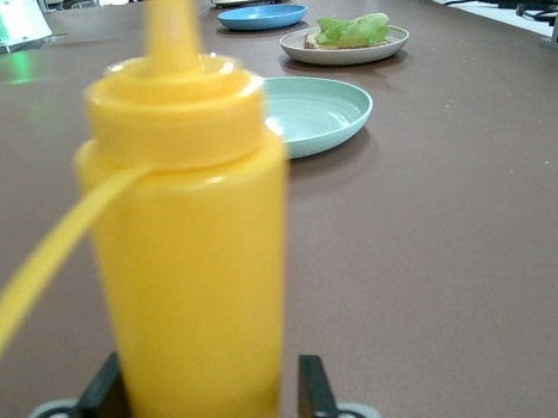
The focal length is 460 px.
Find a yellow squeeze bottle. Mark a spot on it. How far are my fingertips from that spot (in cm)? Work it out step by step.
Where the fingertips would meet: pixel (220, 376), depth ≈ 16.4 cm
Yellow squeeze bottle: pixel (190, 243), depth ≈ 8.6 cm
Ahead = object depth - fingertip depth = 8.6 - 16.4 = -7.8 cm
Right of the fingertips ≈ 0.0 cm
Down from the fingertips ≈ -5.3 cm
Total distance = √(ahead² + right² + down²) = √((-7.8)² + 0.0² + (-5.3)²) = 9.4 cm
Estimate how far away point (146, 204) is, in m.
0.082
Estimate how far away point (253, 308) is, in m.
0.102
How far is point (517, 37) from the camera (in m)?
0.733
